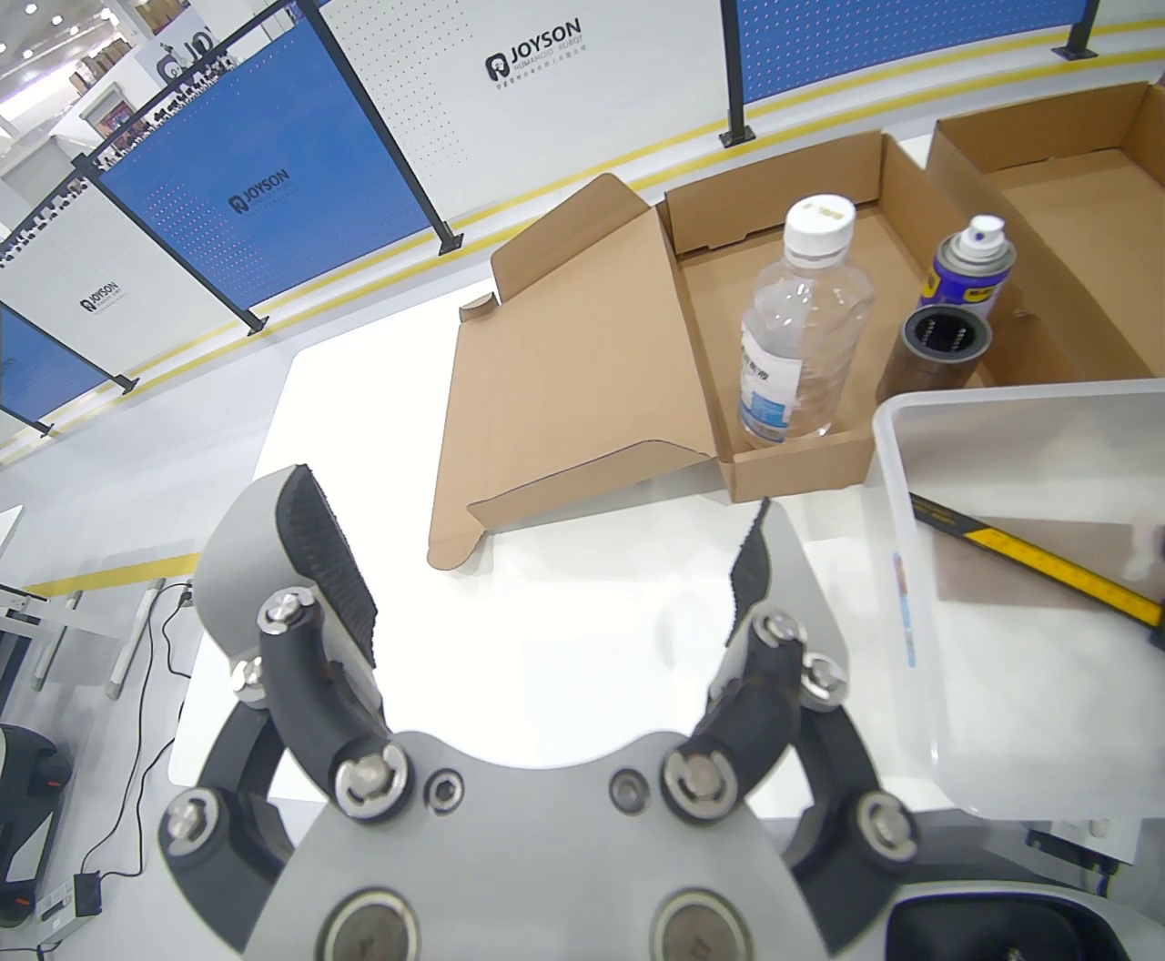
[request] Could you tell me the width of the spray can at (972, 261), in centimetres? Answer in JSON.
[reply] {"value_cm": 4.3}
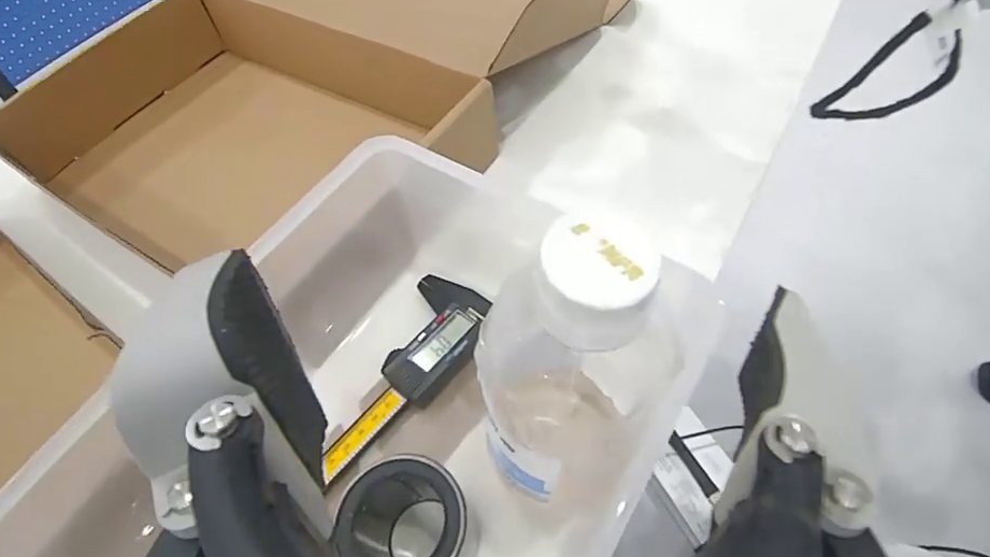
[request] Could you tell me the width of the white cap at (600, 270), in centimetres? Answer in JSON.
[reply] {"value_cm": 2.5}
